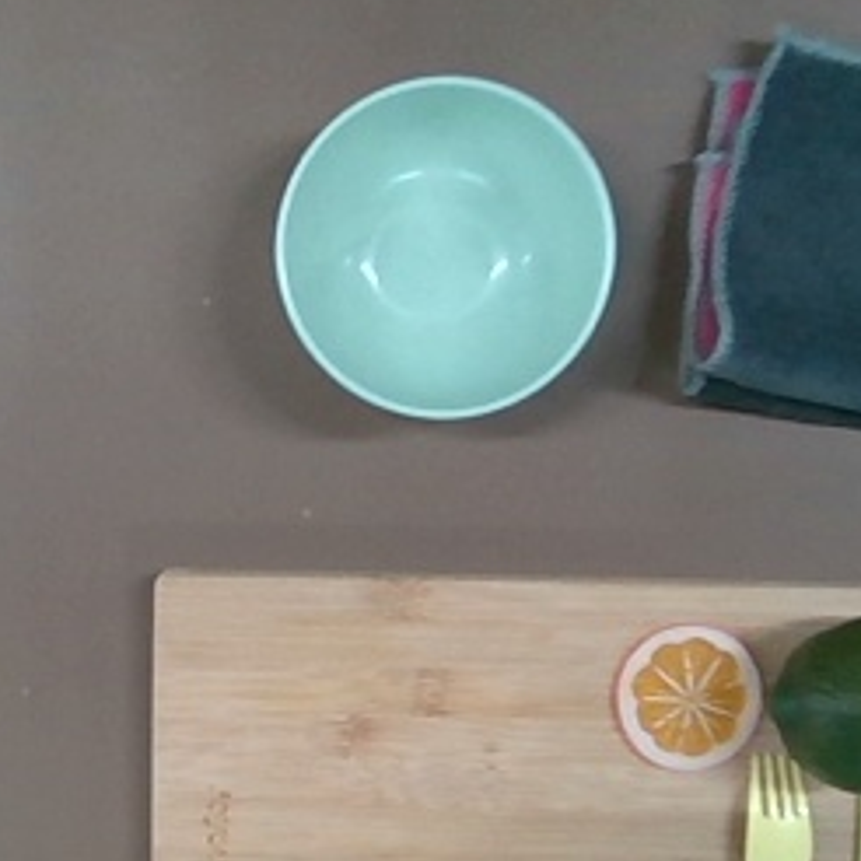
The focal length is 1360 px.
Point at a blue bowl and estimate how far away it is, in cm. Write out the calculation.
Location: (442, 225)
Endpoints: (446, 78), (446, 418)
Apparent span = 418 − 78 = 340 px
Actual span ≈ 12.1 cm
Distance from the camera = focal length × actual span / apparent span = 1360 × 12.1 / 340 = 48.4 cm
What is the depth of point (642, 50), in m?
0.528
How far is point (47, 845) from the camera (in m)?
0.564
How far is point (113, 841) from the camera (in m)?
0.563
